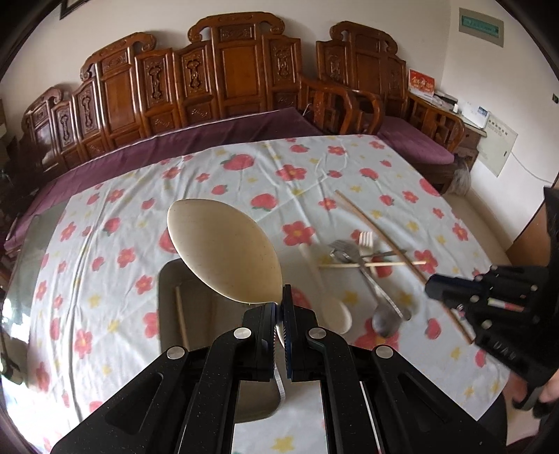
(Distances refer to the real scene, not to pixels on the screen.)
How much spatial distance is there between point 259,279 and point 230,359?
0.054 meters

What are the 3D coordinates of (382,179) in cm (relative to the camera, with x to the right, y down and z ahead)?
(25.7, -14.5, 47.5)

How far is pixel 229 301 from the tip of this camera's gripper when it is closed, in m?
0.176

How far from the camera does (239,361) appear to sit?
6.9 centimetres

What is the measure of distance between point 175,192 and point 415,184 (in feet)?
1.953

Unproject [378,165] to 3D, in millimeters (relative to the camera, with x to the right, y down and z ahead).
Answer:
(268, -195, 515)

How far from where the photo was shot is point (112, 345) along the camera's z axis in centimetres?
22.2

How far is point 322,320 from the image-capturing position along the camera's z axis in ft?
0.881

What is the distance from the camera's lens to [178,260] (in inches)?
10.34

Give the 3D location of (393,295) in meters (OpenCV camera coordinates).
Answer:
(0.175, 0.088, 0.288)

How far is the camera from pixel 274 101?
1035 mm

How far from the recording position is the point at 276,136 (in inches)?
32.73

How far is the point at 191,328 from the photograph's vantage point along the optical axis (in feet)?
0.837

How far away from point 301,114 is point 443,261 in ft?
3.323

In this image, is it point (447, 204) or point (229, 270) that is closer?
point (229, 270)

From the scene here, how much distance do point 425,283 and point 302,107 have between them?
1089 mm

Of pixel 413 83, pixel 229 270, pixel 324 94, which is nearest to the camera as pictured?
pixel 229 270

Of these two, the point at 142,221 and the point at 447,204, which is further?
the point at 447,204

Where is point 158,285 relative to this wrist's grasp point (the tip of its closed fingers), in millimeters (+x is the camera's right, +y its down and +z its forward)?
(-151, 25, 104)

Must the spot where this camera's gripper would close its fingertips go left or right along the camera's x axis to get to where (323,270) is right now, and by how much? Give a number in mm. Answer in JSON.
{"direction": "right", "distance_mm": 68}

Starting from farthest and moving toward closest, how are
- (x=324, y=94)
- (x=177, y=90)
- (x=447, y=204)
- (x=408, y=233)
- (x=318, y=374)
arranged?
(x=177, y=90) → (x=324, y=94) → (x=447, y=204) → (x=408, y=233) → (x=318, y=374)

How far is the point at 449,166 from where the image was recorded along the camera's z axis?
0.904m

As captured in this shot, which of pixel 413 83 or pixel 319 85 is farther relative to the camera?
pixel 413 83

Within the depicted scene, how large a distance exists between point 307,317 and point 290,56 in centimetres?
131.0

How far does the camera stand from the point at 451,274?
11.97 inches

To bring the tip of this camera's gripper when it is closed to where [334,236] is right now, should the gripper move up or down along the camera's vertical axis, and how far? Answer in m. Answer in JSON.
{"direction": "up", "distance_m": 0.037}

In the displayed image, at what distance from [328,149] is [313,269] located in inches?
15.34
